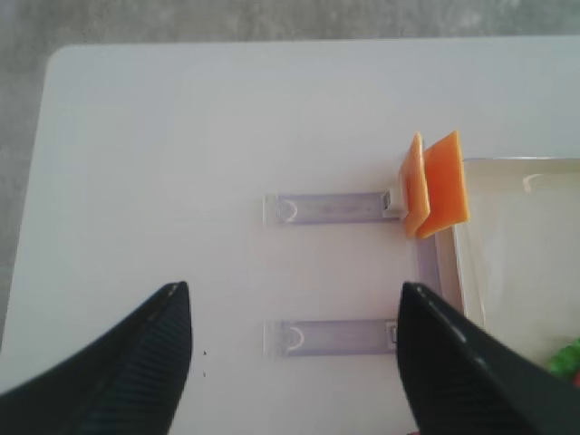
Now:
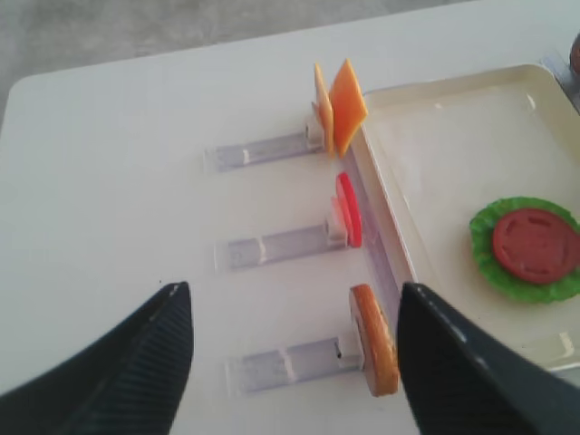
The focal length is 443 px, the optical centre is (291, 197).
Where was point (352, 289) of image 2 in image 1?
out of view
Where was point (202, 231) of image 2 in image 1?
[254, 299]
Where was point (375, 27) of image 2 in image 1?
[486, 60]
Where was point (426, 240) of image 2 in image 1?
hidden
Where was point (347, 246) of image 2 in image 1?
hidden
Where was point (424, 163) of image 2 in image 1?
[513, 262]
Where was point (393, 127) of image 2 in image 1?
[485, 206]
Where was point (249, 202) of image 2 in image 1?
[309, 272]
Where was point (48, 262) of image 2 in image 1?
[86, 304]
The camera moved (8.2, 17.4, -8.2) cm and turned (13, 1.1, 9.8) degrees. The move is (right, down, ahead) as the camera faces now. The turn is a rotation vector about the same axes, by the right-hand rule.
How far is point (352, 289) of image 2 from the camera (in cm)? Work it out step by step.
Match in image 1: out of view, so can't triangulate
Estimated depth ≈ 38.3 cm
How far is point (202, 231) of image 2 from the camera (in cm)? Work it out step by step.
Match in image 1: (254, 299)
Lens distortion: small
Without the rotation = (254, 299) rotated by (-13, -1.1, -9.8) degrees = (270, 419)
Disparity in y = 419 - 231 = 188 px
Pixels from centre = 419 - 197 = 222 px
Depth = (focal length * move down - pixels from centre * move ahead) / disparity = (443 * 17.4 - 222 * (-8.2)) / 188 = (7708.2 - (-1820.4)) / 188 = 9528.6 / 188 = 50.7 cm
